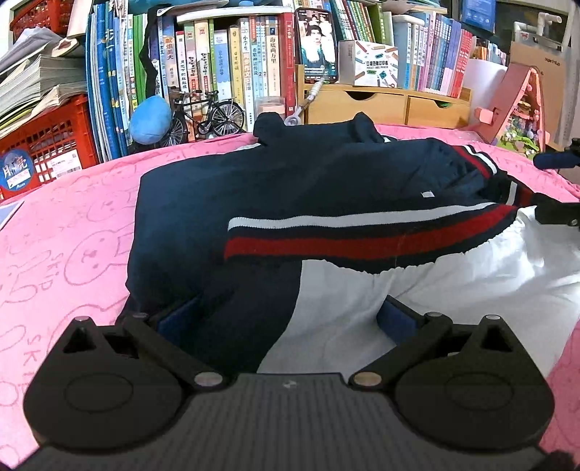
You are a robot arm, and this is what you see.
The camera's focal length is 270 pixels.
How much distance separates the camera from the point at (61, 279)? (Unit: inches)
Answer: ~6.6 in
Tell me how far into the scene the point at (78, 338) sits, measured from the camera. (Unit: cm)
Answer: ~6.9 cm
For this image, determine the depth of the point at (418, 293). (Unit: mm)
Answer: ~150 mm
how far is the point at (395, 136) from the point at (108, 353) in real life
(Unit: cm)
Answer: ~50.2 cm
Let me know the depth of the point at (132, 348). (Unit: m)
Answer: ~0.079 m
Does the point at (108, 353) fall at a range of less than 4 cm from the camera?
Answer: no
